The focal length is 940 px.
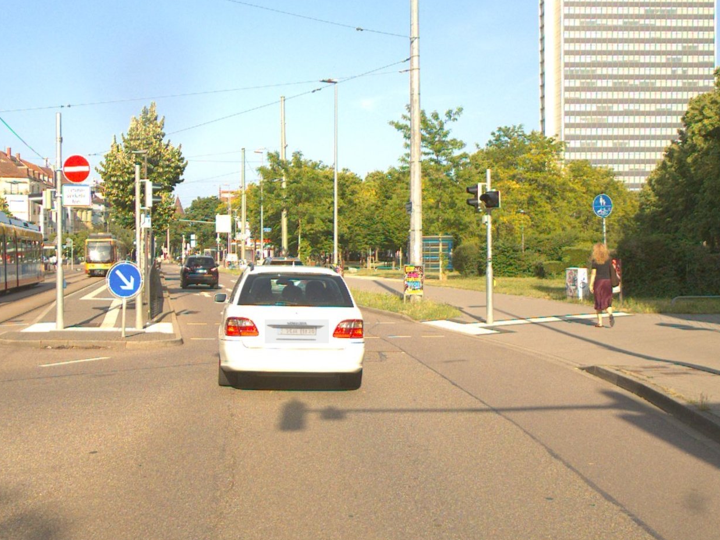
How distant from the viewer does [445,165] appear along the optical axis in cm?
4648

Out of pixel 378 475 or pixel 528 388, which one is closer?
pixel 378 475

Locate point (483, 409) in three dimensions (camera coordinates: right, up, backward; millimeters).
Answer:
(1280, -1388, -9883)

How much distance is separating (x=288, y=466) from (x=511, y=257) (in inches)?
1979

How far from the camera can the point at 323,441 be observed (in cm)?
791

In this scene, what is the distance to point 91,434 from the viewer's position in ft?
26.2

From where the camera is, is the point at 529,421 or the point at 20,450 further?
the point at 529,421

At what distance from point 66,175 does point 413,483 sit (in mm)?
15671

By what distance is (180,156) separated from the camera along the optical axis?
33.9 meters

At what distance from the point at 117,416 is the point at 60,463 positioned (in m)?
2.11

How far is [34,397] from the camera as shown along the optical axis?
10172 millimetres

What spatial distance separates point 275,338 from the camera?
10.4 metres

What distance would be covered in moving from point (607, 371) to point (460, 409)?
3711mm

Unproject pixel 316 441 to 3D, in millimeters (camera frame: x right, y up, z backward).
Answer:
(-364, -1374, -7919)

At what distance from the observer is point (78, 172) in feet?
66.3

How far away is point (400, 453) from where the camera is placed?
24.6ft

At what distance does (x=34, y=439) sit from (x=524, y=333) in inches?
485

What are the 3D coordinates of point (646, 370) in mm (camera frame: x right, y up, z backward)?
(3518, -1181, -11787)

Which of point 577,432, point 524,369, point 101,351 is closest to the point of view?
point 577,432

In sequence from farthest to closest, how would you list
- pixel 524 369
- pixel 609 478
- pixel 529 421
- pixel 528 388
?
pixel 524 369 > pixel 528 388 > pixel 529 421 > pixel 609 478

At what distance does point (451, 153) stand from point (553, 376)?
3555cm

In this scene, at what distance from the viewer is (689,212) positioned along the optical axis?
217 feet

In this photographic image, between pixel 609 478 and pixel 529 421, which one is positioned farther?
pixel 529 421
